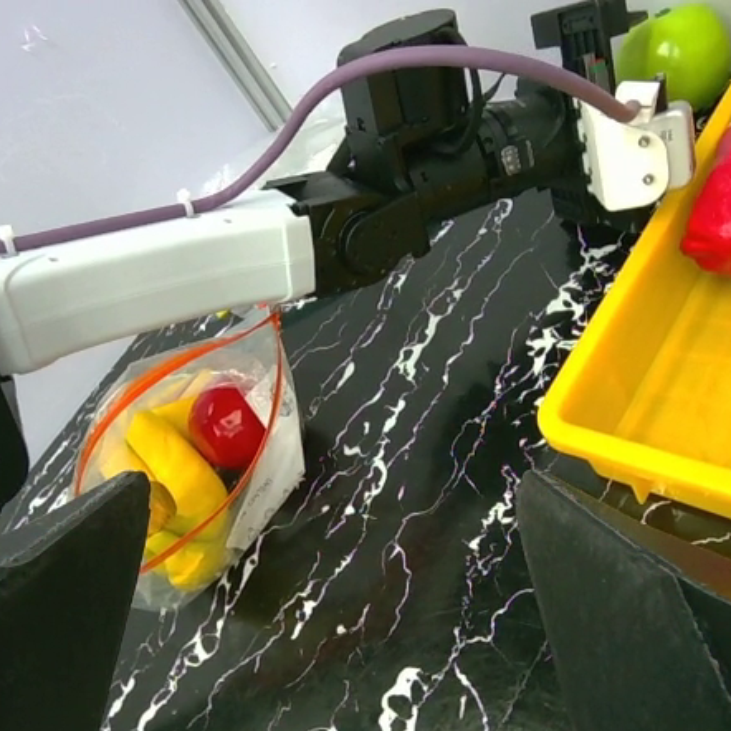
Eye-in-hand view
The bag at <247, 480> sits 43cm from the camera.
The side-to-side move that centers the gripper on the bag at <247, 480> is 6cm to the left.
